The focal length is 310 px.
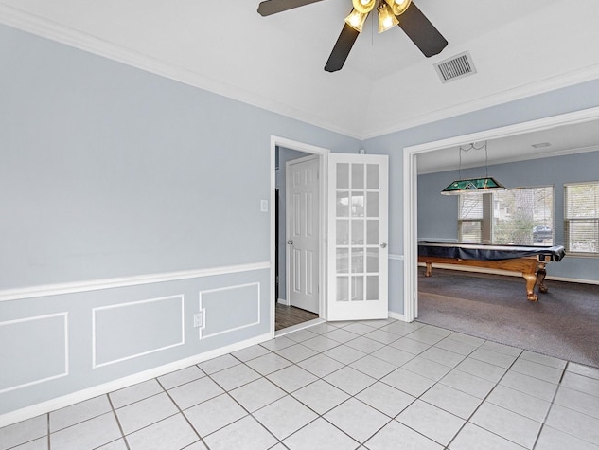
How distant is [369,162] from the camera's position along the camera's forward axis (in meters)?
3.89

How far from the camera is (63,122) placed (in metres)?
2.10

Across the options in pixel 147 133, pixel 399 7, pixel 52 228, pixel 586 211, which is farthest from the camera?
pixel 586 211

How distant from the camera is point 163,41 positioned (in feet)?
7.80

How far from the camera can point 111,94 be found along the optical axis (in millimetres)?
2288

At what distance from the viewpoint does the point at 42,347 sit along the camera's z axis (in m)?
2.02

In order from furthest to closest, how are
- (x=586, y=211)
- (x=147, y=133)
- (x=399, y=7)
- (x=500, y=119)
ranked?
(x=586, y=211), (x=500, y=119), (x=147, y=133), (x=399, y=7)

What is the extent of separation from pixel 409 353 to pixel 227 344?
1.72 metres

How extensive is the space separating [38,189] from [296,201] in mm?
2906

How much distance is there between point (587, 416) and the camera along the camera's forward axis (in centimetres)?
197

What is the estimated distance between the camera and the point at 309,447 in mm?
1697

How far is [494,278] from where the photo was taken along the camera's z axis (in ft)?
22.3

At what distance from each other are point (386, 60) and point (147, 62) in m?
2.27

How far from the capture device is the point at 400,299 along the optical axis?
3906 mm

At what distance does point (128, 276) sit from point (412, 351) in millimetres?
2608

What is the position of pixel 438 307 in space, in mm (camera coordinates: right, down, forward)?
(2033, 1202, 4503)

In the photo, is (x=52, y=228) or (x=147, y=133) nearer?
(x=52, y=228)

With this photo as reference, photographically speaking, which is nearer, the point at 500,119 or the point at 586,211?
the point at 500,119

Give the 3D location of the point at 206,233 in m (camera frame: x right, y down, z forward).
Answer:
(-0.84, 0.08, 2.79)

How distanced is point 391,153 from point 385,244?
120 cm

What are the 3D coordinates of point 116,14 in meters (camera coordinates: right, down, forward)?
(-1.26, -1.45, 2.13)

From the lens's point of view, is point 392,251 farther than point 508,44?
Yes

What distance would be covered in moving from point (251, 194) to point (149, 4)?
166cm
